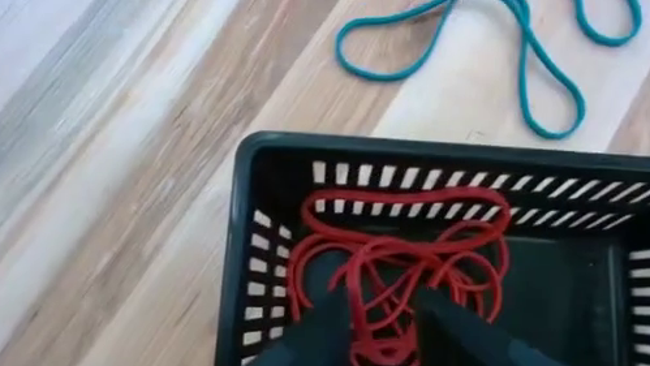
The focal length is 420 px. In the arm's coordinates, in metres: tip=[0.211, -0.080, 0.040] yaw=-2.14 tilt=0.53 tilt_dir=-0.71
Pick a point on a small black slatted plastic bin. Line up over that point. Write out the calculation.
Small black slatted plastic bin: pixel (633, 280)
Going straight down, the gripper lands at: (365, 307)
Error right in the picture ≈ 0.102 m
Error up in the picture ≈ 0.009 m
Picture right, in the arm's axes = (cos(yaw), sin(yaw)) = (cos(-2.14), sin(-2.14)) = (-0.539, -0.842)
Picture up, in the arm's axes = (-sin(yaw), cos(yaw)) = (0.842, -0.539)
Move = error right * picture right + error up * picture up = 0.102 * (-0.539, -0.842) + 0.009 * (0.842, -0.539) = (-0.047, -0.091) m
Goal = tip + move = (0.211, -0.080) + (-0.047, -0.091) = (0.164, -0.171) m
Length of the move = sqrt((-0.047)^2 + (-0.091)^2) = 0.102 m
Lined up to begin with (within 0.02 m)? 0.102 >= 0.02, so no
